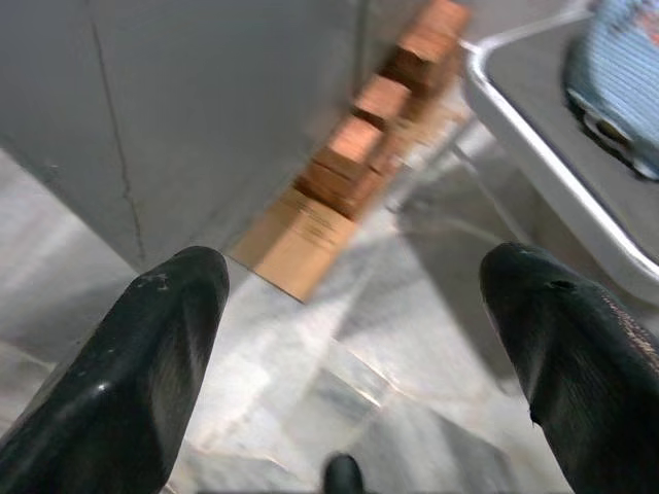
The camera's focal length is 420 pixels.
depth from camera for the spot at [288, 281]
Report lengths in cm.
around 81.9 cm
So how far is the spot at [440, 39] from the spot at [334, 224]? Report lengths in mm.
around 421 mm
